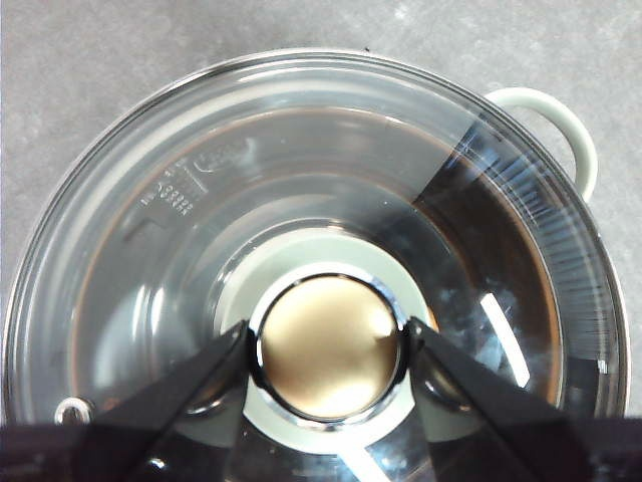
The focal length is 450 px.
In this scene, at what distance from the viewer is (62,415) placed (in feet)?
0.265

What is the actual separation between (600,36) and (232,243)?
32.5 cm

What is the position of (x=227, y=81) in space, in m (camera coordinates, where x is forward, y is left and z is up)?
(0.192, 0.043, 0.067)

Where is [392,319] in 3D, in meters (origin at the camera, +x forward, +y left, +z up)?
(0.150, -0.021, -0.026)

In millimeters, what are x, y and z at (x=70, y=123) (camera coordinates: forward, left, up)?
(336, 189, 87)

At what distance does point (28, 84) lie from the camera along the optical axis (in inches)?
13.39

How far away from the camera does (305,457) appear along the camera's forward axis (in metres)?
0.191

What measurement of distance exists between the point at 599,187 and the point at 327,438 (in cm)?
28.2

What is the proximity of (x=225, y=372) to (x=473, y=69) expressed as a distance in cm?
30.8

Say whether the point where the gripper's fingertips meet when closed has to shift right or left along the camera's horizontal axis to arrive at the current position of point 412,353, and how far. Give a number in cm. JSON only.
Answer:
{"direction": "right", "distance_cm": 2.7}

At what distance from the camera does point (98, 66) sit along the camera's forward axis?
0.342m

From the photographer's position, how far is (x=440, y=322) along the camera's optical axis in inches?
8.64

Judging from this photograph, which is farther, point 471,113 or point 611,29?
point 611,29

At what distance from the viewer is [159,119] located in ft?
0.619

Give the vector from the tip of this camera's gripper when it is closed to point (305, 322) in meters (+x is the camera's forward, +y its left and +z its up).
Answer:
(0.016, 0.008, 0.000)

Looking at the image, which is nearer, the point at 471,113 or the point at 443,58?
the point at 471,113

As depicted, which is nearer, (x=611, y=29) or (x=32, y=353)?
(x=32, y=353)

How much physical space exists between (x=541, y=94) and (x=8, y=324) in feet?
0.821

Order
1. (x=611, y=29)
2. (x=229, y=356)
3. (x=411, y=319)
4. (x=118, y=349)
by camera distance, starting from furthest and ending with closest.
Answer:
(x=611, y=29) > (x=118, y=349) > (x=411, y=319) > (x=229, y=356)

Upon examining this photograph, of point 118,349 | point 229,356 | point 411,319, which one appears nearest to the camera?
point 229,356

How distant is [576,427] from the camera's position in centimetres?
8.0

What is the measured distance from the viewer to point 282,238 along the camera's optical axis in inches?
9.28

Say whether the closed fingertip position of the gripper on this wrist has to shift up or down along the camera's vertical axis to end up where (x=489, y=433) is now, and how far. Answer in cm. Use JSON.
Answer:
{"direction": "down", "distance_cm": 1.7}

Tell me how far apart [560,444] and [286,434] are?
11.6 centimetres

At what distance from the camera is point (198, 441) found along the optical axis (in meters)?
0.116

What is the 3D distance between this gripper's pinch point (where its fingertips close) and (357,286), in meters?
0.023

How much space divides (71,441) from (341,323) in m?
0.087
